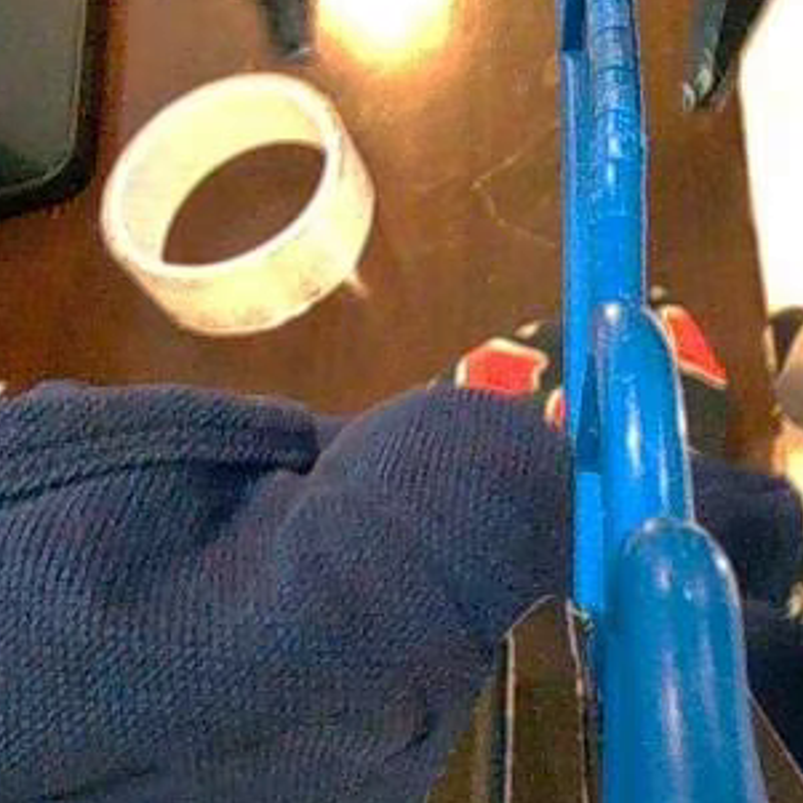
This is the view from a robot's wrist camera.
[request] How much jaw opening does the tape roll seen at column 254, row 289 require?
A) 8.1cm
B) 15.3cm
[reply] A
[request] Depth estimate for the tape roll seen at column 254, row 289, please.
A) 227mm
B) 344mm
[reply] B
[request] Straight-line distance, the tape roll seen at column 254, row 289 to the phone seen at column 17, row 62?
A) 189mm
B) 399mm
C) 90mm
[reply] A
